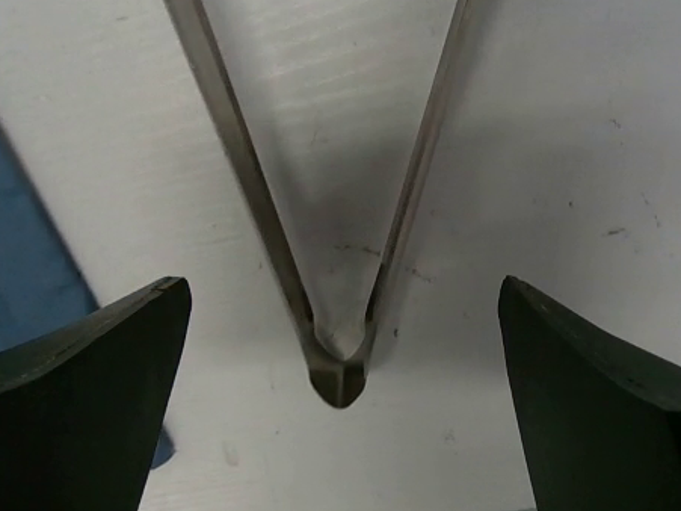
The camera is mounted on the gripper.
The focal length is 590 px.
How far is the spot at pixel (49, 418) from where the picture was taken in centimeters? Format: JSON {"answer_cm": 9.0}
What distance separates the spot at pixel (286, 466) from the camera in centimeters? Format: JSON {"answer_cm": 25.4}
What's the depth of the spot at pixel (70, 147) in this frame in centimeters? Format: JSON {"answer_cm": 18.9}
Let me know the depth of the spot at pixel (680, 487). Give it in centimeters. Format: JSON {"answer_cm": 6.6}
